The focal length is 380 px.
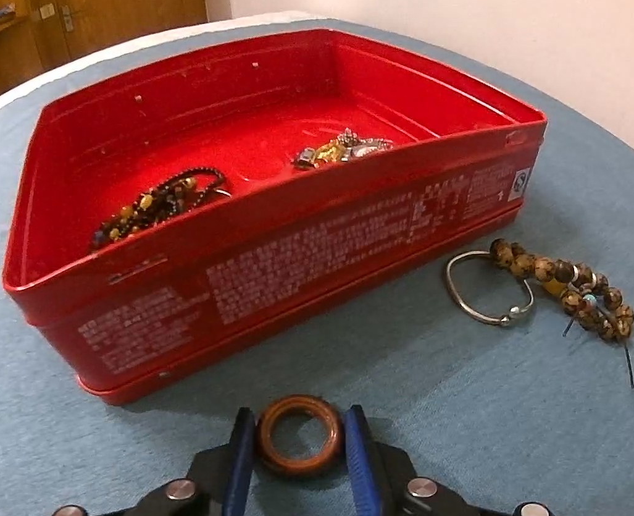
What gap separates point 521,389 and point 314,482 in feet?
0.286

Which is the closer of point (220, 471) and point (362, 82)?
point (220, 471)

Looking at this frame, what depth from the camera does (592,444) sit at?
0.106 meters

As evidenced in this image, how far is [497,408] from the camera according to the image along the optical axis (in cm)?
12.1

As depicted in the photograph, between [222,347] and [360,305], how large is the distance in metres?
0.059

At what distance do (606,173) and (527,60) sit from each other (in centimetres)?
37.1

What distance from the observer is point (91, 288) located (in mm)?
89

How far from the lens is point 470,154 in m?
0.142

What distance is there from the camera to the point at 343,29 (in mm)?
719

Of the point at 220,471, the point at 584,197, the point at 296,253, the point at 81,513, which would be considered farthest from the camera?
the point at 584,197

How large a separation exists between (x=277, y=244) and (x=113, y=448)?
0.094 m

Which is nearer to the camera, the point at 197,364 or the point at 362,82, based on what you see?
the point at 197,364

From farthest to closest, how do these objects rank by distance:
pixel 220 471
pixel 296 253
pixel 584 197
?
pixel 584 197 → pixel 296 253 → pixel 220 471

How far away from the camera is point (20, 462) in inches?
3.91

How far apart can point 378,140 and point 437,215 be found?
11.4cm

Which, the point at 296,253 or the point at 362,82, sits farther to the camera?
the point at 362,82

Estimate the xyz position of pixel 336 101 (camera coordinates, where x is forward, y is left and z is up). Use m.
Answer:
(0.329, -0.019, 0.145)

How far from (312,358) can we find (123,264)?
7.8 centimetres

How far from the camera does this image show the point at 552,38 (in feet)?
1.490

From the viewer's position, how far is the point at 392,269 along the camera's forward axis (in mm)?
161

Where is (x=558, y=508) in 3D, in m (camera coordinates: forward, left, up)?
(0.090, -0.087, -0.082)

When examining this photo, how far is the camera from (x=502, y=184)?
17.1 cm

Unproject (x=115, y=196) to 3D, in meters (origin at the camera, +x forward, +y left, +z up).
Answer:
(0.226, 0.133, 0.045)
